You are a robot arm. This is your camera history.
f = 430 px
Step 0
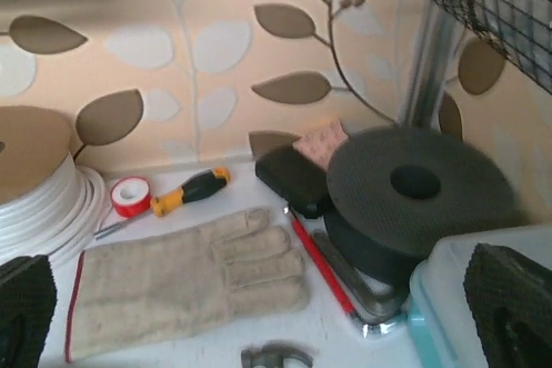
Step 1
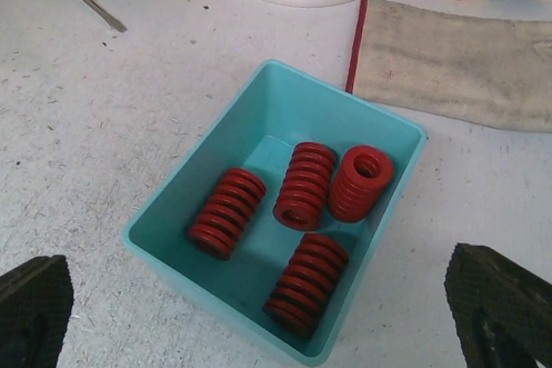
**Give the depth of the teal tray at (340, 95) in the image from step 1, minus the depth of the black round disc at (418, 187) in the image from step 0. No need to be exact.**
-0.23 meters

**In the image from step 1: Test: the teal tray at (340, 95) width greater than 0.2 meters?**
no

